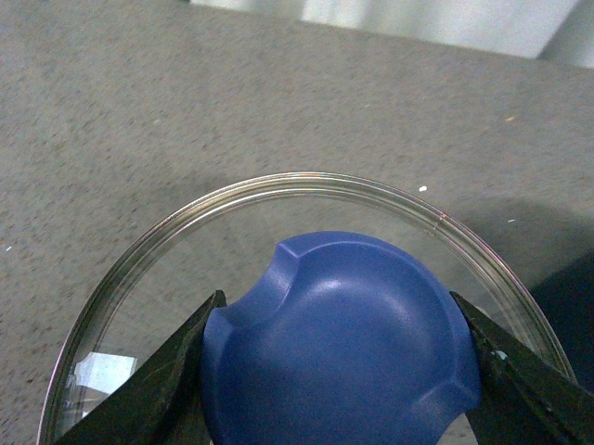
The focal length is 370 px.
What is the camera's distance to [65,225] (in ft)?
0.84

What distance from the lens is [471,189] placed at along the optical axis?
317 mm

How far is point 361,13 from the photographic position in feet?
1.38

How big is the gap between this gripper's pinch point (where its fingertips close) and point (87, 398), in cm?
8.2

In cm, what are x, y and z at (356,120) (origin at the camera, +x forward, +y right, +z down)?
(35.4, 5.8, -10.3)

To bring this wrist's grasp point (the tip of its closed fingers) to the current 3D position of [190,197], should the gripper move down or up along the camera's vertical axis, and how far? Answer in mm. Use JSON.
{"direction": "up", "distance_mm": 45}

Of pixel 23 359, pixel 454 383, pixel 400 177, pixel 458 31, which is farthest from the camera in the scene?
pixel 458 31

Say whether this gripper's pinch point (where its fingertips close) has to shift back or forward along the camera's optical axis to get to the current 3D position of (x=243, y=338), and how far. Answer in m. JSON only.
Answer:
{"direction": "back", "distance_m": 0.022}

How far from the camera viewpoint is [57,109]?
0.32 meters

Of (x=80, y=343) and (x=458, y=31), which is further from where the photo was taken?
(x=458, y=31)

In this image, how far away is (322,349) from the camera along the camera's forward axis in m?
0.08

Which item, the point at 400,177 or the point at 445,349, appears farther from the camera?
the point at 400,177

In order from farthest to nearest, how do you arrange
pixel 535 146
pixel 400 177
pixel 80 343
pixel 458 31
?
pixel 458 31 → pixel 535 146 → pixel 400 177 → pixel 80 343

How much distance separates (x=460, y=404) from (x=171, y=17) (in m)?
0.49

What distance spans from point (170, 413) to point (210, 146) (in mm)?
274

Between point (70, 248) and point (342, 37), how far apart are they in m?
0.37

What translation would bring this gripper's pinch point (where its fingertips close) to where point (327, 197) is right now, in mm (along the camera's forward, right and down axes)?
(54, 4, -34)

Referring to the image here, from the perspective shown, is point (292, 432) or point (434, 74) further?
point (434, 74)

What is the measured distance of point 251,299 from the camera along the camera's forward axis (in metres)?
0.09

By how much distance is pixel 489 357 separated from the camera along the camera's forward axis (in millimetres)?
78

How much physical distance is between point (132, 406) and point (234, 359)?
0.02 m

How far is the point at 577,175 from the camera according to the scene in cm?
34.1

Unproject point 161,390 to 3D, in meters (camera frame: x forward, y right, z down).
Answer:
(0.065, -0.024, 0.029)

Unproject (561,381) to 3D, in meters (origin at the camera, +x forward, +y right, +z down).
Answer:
(0.068, 0.049, 0.028)

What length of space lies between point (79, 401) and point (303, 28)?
0.45 meters

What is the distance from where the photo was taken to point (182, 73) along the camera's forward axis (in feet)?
1.22

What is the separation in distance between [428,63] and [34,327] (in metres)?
0.45
